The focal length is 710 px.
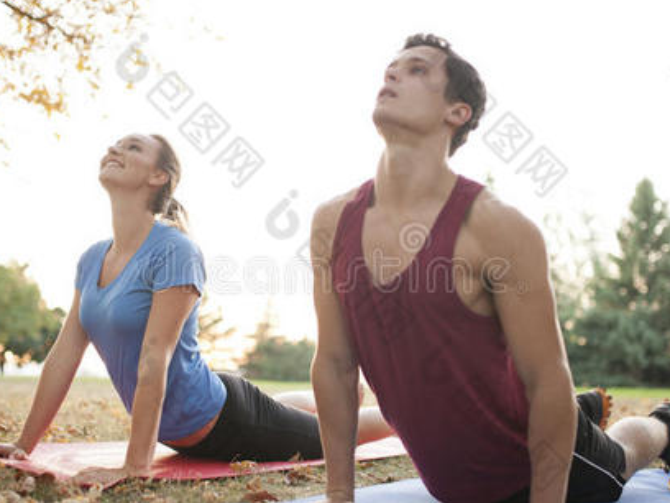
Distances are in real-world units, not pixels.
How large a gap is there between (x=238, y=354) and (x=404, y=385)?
37.0 m

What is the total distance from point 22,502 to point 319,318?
4.48 ft

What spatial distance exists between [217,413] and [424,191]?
6.79 ft

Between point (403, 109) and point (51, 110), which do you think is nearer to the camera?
point (403, 109)

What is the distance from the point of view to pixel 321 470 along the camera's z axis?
14.1ft

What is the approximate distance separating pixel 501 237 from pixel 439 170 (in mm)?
409

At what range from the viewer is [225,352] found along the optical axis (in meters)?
41.5

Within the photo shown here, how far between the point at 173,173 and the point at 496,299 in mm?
2269

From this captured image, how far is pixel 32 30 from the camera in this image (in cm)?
768

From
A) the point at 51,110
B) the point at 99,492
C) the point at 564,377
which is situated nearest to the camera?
the point at 564,377

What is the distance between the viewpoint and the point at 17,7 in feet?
24.7

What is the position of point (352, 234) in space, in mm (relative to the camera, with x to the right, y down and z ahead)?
(68, -68, 2811)

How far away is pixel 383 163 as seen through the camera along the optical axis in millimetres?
2827

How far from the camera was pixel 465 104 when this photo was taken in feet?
9.41

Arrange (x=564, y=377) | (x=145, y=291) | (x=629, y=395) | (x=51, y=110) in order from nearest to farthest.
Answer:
(x=564, y=377) → (x=145, y=291) → (x=51, y=110) → (x=629, y=395)

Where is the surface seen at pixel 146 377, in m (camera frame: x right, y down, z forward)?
(-0.92, 0.61, 3.47)

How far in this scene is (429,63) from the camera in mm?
2862

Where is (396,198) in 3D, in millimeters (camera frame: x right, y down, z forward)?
(240, -208, 2781)

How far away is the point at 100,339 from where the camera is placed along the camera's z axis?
12.9 ft

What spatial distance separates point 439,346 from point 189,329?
72.7 inches

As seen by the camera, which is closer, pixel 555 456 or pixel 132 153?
pixel 555 456

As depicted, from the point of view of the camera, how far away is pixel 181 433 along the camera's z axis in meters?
4.07

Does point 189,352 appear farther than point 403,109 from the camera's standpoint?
Yes
